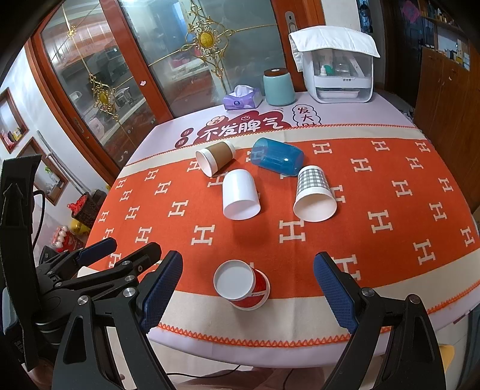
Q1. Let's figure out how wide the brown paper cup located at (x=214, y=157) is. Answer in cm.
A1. 6.1 cm

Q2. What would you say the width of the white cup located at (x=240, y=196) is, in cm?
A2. 6.5 cm

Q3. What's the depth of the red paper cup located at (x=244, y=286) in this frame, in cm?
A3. 21.4 cm

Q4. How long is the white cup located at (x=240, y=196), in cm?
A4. 10.3 cm

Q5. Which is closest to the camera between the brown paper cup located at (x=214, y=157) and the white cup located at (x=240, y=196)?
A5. the white cup

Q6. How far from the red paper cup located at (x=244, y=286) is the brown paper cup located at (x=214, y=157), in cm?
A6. 30.8 cm

